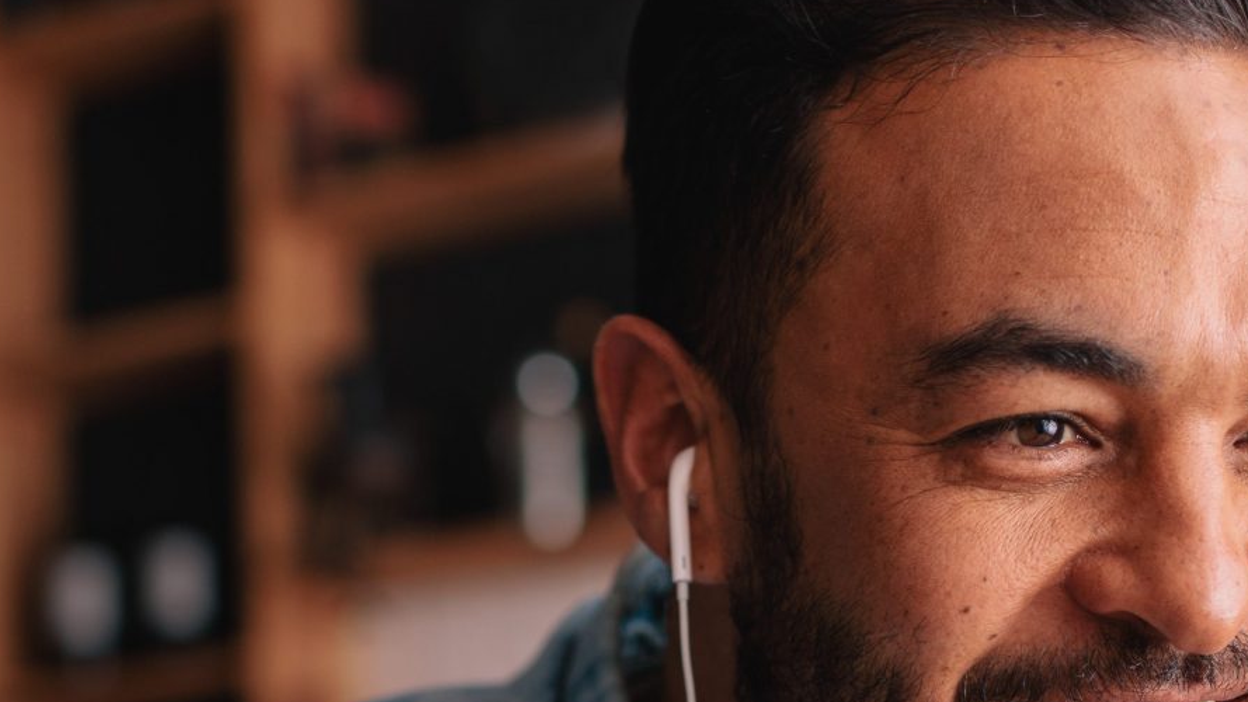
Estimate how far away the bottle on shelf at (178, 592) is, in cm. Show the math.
Edge pixels: (178, 524), (178, 645)
True span ≈ 18.4 cm
Apparent span = 645 − 524 = 121 px
Focal length ≈ 2480 px
Distance = focal length × true span ÷ apparent span = 2480 × 18.4 ÷ 121 = 377.1 cm
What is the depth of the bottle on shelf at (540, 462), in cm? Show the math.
Edge pixels: (539, 350), (552, 552)
True span ≈ 29.1 cm
Apparent span = √((552 − 539)² + (552 − 350)²) = 202 px
Distance = focal length × true span ÷ apparent span = 2480 × 29.1 ÷ 202 = 357.3 cm
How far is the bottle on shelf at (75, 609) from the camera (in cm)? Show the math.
Edge pixels: (78, 539), (78, 664)
True span ≈ 19.1 cm
Apparent span = 664 − 539 = 125 px
Distance = focal length × true span ÷ apparent span = 2480 × 19.1 ÷ 125 = 378.9 cm
